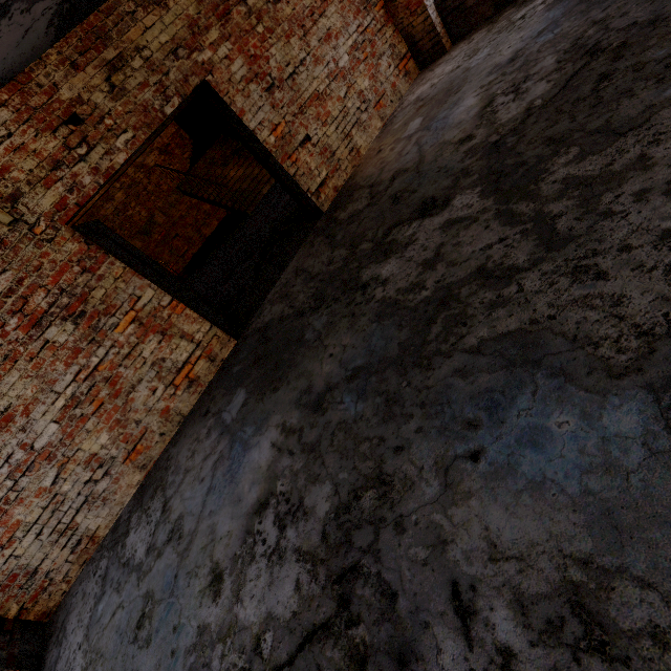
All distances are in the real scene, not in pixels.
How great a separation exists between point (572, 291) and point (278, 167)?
431 cm

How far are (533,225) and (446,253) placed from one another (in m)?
0.62

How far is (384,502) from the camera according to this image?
1.80 metres

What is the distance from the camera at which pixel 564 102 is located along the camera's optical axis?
2764 mm

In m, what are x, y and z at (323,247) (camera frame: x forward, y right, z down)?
(4.44, -0.16, -1.16)

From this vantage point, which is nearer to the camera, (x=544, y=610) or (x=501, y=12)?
(x=544, y=610)

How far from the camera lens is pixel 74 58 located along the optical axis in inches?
132

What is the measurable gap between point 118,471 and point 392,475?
3.56m

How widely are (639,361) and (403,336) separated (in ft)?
4.29

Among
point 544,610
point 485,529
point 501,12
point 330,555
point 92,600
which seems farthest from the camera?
point 501,12

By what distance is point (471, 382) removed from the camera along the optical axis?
6.13ft

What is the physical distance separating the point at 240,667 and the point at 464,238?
3.07 m

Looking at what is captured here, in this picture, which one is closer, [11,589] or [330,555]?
[330,555]

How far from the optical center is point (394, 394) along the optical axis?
218 centimetres

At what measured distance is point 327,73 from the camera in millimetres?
5086

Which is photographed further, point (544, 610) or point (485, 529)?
point (485, 529)

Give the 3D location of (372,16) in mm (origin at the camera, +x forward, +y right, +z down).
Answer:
(5496, 610, -5230)

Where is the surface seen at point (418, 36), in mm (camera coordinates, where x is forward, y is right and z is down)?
(5770, 1433, -5148)

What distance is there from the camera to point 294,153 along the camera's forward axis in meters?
4.86

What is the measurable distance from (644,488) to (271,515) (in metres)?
2.02

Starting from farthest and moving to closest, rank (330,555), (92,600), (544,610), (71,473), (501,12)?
1. (501,12)
2. (71,473)
3. (92,600)
4. (330,555)
5. (544,610)

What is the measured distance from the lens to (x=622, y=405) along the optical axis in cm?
136

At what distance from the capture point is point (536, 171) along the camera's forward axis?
8.23 feet
